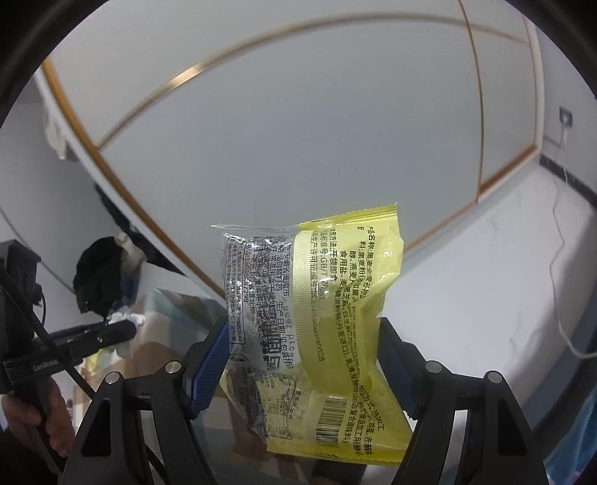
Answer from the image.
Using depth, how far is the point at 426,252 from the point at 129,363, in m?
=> About 0.785 meters apart.
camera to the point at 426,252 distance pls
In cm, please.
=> Around 63.4 centimeters.
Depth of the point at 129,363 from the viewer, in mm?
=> Its depth is about 280 millimeters.
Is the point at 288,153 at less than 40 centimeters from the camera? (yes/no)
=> yes
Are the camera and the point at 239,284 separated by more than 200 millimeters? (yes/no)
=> no
